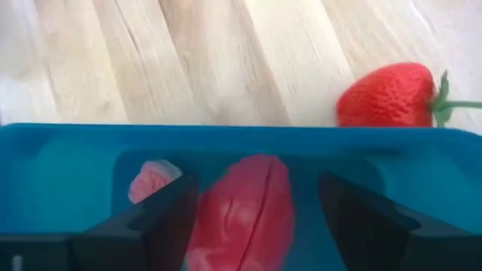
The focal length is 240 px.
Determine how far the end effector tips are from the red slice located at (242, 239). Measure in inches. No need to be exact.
1in

